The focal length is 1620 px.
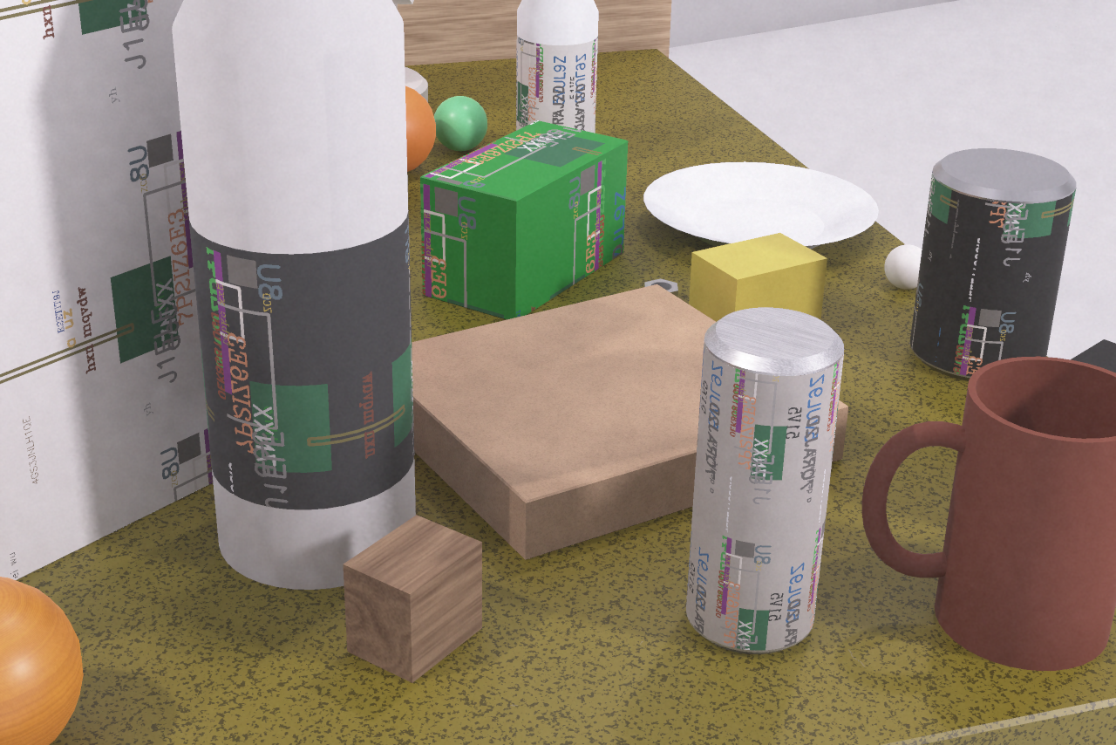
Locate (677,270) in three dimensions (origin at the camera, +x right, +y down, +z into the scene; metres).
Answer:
(0.074, -0.063, 1.000)

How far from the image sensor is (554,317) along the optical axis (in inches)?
34.07

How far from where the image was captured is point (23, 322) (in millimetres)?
653

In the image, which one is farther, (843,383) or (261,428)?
(843,383)

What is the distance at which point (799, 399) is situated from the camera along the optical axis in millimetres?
599

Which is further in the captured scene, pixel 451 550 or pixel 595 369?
pixel 595 369

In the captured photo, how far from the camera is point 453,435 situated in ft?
2.46

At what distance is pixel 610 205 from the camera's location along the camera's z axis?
99.1 centimetres

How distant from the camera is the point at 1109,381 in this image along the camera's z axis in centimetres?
65.3

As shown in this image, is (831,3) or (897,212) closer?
(897,212)

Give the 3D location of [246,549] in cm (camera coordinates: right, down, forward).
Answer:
(-13.3, 7.5, 69.0)

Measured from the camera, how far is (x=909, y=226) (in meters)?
3.40

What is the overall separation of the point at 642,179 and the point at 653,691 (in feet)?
1.88

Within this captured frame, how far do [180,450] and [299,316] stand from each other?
14.4cm

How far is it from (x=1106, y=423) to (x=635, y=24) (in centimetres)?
84.5

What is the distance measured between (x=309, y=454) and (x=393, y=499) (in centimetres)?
5.0

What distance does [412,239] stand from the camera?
1.04 m
